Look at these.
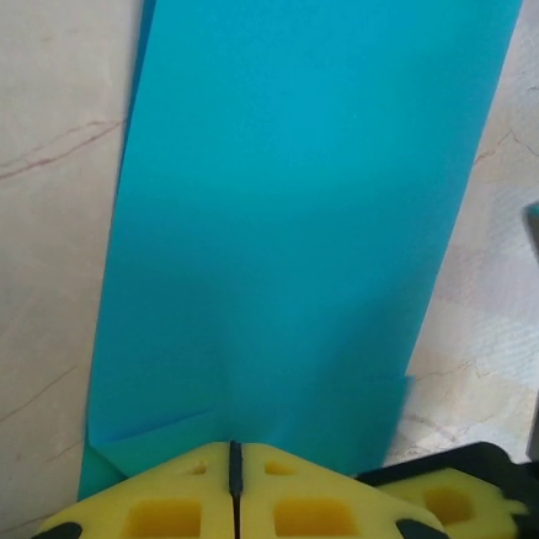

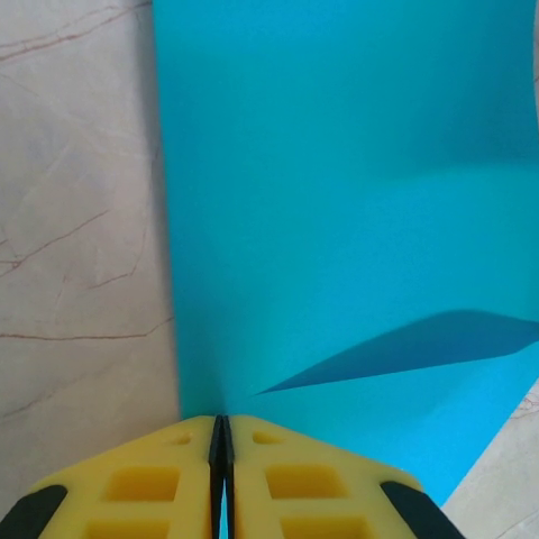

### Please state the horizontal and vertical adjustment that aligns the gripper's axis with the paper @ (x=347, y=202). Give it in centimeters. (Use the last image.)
2.7 cm to the right, 4.4 cm up.

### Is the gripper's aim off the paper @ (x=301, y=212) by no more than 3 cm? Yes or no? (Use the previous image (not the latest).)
No.

